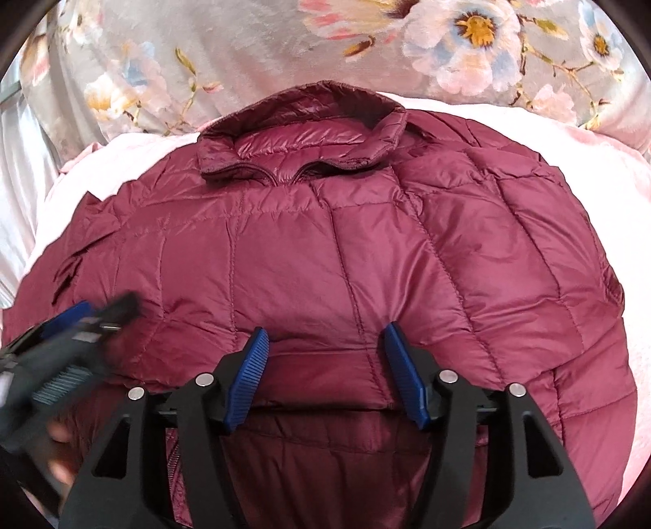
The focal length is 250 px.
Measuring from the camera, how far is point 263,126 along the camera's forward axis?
0.891 feet

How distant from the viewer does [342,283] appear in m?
0.125

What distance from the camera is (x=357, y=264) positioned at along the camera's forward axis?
0.131 meters

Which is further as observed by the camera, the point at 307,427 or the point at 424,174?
the point at 424,174

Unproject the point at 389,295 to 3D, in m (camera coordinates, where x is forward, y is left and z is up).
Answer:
(0.116, -0.030, -0.015)

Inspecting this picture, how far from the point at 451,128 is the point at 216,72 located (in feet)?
1.223

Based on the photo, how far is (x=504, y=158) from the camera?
14.4 cm

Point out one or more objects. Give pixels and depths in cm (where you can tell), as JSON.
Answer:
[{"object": "quilted jacket", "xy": [326, 260], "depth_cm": 13.7}, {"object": "pale pink fleecy blanket", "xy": [602, 211]}, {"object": "stand-up collar", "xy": [301, 130], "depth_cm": 25.5}]

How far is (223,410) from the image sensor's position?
62 millimetres

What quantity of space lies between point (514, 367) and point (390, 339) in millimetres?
60

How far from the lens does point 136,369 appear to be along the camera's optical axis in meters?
0.107

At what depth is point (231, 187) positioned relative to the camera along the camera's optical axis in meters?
0.222

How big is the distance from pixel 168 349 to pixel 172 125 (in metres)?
0.511

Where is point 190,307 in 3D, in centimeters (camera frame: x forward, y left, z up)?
(13.3, 8.1, -2.6)

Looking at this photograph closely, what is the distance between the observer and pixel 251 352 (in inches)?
3.60

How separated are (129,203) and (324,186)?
0.253 meters

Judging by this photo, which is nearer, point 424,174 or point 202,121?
point 424,174

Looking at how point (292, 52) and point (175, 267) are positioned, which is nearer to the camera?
point (175, 267)
